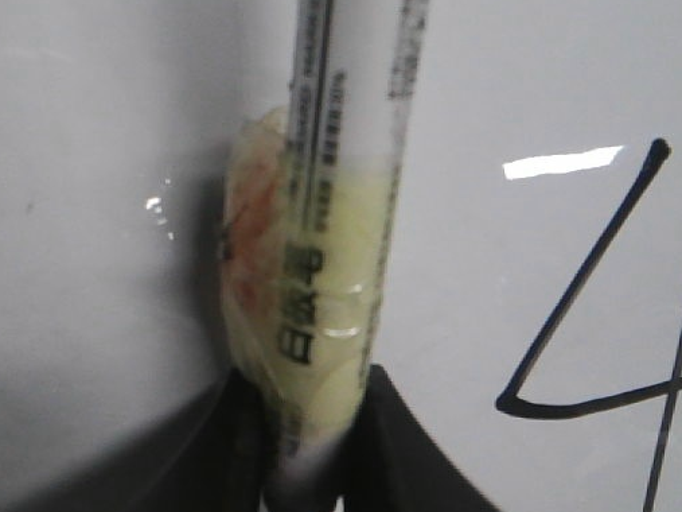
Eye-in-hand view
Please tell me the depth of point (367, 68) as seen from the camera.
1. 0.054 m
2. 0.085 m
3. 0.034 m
2

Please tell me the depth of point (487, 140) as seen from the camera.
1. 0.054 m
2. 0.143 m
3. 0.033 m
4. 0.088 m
2

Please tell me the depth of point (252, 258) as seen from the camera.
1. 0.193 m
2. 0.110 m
2

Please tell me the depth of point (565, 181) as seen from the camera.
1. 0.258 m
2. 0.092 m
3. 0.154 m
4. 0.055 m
3

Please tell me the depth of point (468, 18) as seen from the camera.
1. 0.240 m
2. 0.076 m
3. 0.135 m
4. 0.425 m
3

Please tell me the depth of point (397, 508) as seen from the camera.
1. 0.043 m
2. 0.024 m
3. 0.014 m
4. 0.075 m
4

